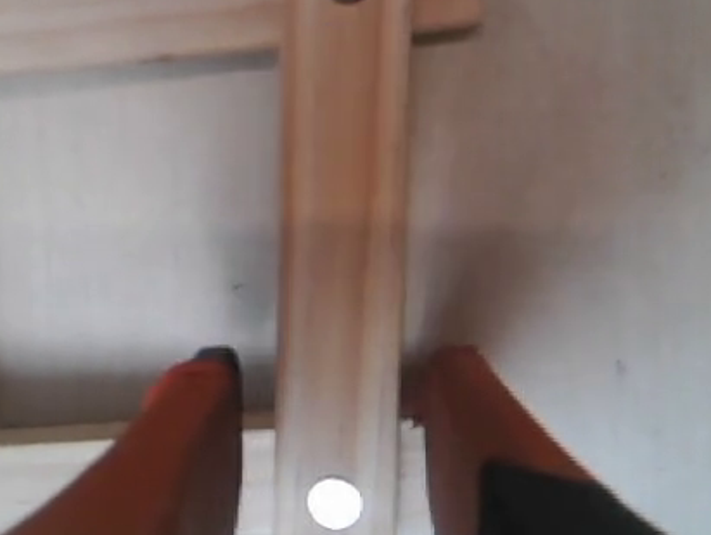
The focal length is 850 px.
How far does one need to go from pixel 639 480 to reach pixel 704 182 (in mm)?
45

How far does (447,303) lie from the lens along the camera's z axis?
0.431 feet

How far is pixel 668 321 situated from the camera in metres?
0.127

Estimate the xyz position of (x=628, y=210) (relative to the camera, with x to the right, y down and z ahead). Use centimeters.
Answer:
(3.9, -0.8, 12.4)

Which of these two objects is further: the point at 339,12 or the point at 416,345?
the point at 416,345

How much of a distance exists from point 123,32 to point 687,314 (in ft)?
0.294

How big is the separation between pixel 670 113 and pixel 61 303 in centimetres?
10.0

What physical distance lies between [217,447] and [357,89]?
0.047 m

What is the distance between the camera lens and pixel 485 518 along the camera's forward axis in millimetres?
98

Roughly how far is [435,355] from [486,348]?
0.042ft

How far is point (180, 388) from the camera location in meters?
0.102

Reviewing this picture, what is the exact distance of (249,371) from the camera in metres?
0.139

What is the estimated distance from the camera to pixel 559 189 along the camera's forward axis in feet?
0.410

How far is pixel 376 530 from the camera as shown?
0.386 feet

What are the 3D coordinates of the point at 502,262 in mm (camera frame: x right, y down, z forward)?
(22, -1, 129)

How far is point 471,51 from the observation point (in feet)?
0.401

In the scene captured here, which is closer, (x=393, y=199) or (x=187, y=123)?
(x=393, y=199)

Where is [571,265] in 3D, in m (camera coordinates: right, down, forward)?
(0.032, 0.000, 0.127)

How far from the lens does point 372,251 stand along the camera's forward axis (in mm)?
109
